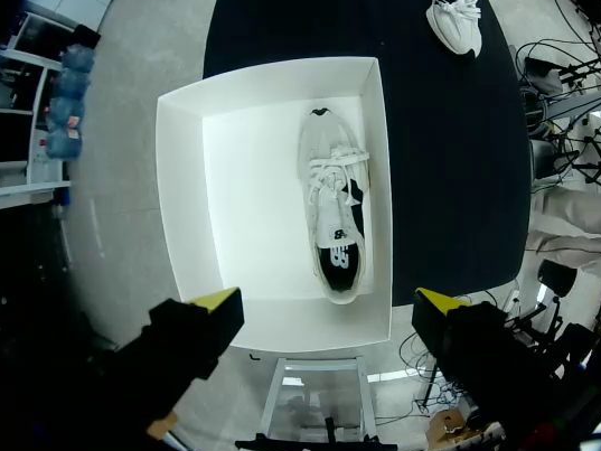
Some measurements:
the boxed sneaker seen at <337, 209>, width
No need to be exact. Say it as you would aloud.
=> Eighty-four millimetres.
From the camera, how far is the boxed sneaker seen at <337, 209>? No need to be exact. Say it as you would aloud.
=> Three hundred nineteen millimetres.
